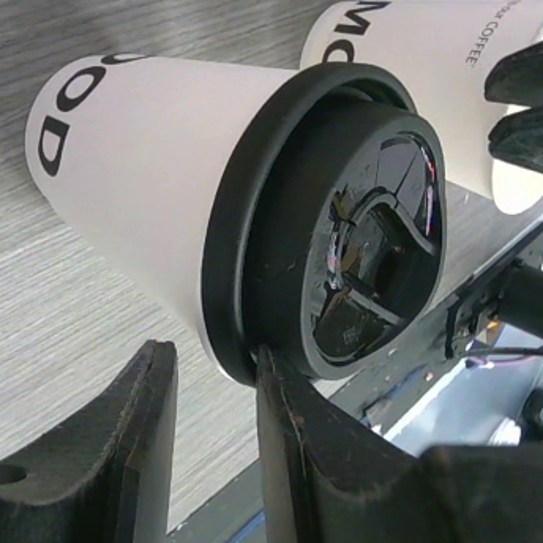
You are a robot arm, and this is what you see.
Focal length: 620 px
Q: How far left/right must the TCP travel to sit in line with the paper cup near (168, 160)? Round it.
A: 1 centimetre left.
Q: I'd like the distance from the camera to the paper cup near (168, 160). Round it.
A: Approximately 15 centimetres.
